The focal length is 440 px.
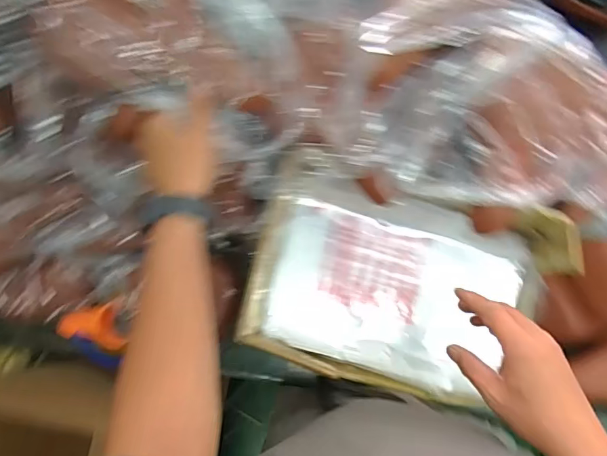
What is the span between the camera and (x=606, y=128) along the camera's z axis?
596 mm

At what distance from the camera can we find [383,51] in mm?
419

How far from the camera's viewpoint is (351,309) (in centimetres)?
75.9

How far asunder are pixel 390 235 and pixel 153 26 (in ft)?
1.583

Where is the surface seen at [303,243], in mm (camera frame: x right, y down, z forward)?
(1, 27, 756)

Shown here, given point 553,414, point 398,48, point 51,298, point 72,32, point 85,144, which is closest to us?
point 553,414

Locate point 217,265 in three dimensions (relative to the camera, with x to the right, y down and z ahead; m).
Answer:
(-0.143, 0.062, 0.746)

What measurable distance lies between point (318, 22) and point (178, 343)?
0.368m

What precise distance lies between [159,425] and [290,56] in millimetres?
395

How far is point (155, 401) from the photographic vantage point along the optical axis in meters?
0.389

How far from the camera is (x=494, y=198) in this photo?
53.6 centimetres

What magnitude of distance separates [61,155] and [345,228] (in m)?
0.436

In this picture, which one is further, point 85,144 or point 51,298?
point 51,298

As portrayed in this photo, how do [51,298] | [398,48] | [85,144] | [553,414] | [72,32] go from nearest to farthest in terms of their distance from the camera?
[553,414]
[398,48]
[72,32]
[85,144]
[51,298]

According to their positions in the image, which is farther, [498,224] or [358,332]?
[358,332]

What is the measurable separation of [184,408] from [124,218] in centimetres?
37.1

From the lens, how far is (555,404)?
374 mm

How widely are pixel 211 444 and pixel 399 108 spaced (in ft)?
1.367

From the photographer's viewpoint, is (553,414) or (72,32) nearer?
(553,414)

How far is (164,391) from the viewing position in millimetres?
393

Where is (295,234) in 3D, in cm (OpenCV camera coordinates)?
(-1.2, 1.1, 75.4)

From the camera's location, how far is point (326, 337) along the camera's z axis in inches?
29.46

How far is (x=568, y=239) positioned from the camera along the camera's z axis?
23.24 inches
